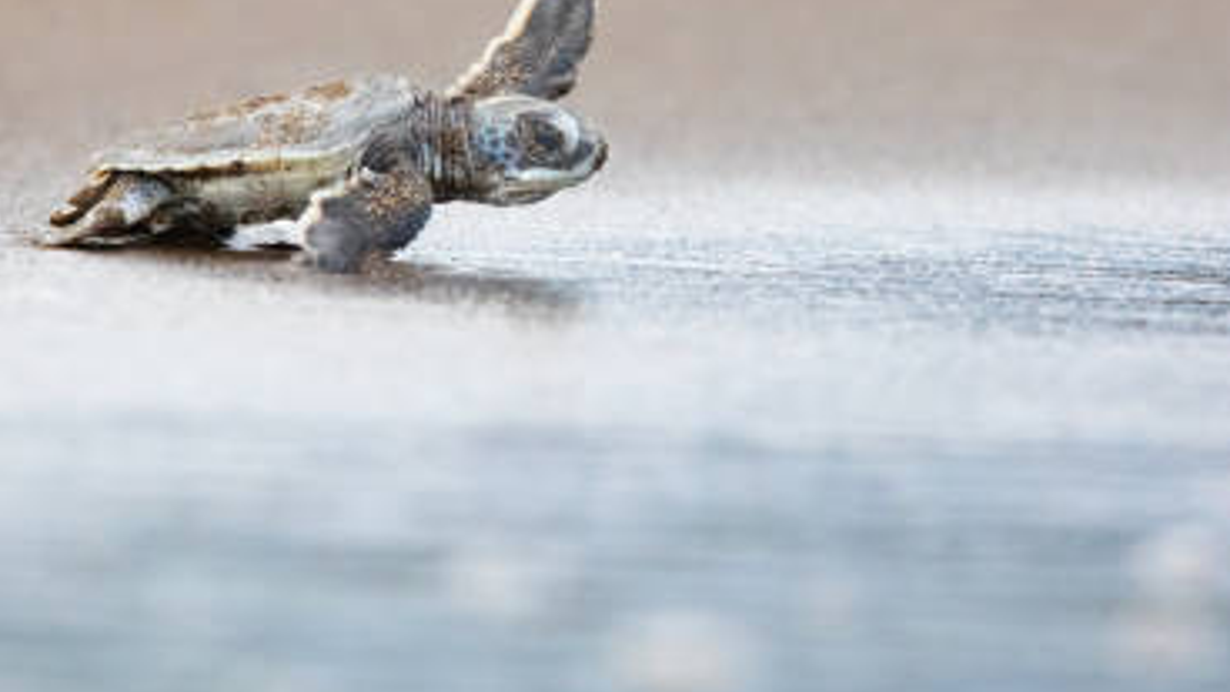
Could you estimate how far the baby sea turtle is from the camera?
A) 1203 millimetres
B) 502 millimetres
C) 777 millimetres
B
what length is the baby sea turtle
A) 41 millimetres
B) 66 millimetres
B
